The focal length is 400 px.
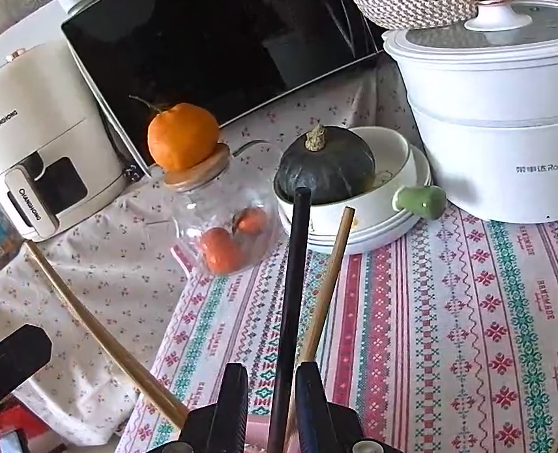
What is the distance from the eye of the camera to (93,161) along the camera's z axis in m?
0.57

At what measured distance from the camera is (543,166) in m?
0.28

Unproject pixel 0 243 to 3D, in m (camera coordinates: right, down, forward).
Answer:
(-0.485, 0.015, 0.579)

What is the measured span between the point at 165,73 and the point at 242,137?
0.502 ft

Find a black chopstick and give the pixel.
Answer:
(291,310)

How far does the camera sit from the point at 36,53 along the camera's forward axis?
48.1 centimetres

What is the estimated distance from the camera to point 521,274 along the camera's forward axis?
29.9cm

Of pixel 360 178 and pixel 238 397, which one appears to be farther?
pixel 360 178

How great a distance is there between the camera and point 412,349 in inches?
11.53

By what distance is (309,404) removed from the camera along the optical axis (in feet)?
0.30

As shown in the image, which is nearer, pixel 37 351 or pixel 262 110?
pixel 37 351

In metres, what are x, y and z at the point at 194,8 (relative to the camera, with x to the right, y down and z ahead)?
(-0.105, -0.283, 0.453)

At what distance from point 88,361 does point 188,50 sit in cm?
54.6

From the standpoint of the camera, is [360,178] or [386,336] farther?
[360,178]

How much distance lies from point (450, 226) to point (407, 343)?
144mm

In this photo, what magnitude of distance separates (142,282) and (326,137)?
0.42 metres

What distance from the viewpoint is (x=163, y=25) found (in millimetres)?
451

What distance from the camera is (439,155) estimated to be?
0.36 m
